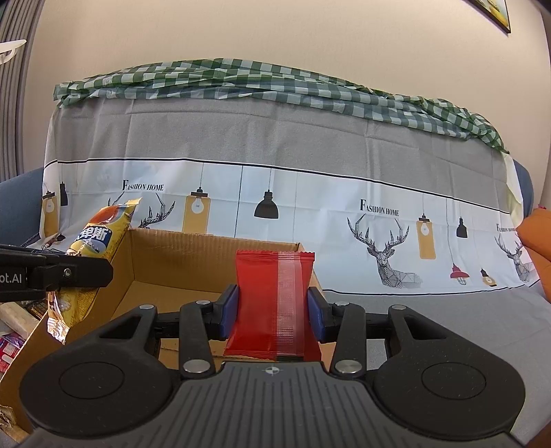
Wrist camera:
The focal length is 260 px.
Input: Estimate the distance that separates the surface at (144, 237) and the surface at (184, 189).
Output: Estimated: 25.4 cm.
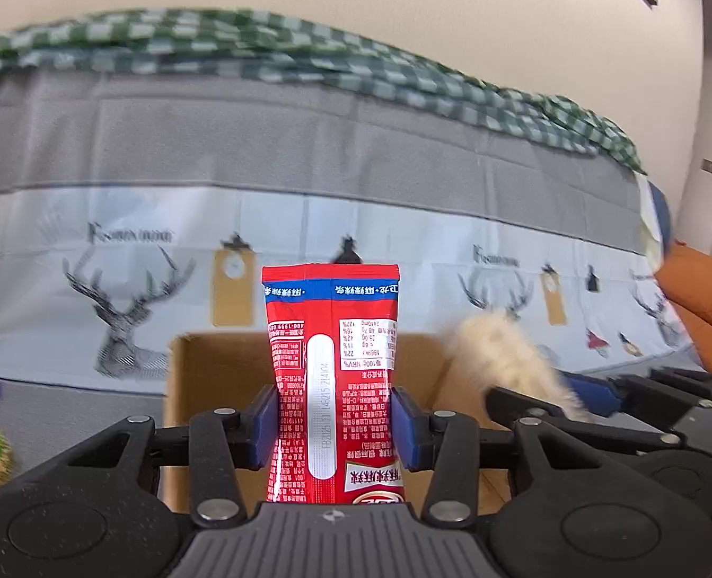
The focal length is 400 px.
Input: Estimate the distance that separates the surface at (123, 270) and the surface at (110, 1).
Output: Estimated: 51.4 cm.
